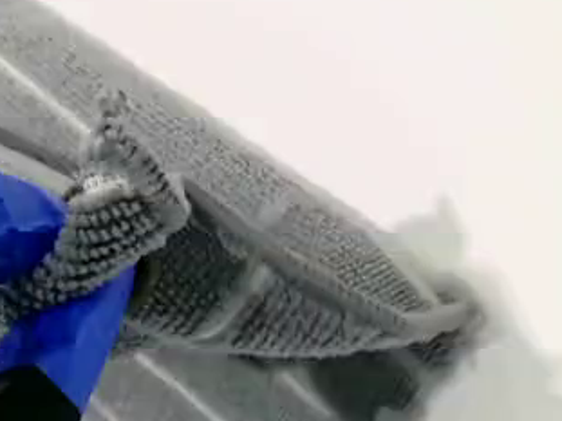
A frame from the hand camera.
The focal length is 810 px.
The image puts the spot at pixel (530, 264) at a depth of 19 cm.
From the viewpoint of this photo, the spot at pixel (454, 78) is 19 cm away.
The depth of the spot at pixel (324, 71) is 20 cm.
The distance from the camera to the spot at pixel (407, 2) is 19 cm.
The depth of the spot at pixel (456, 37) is 19 cm.
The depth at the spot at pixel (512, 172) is 19 cm.
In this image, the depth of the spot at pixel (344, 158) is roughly 20 cm.
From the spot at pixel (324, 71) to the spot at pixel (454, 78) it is 3 cm.
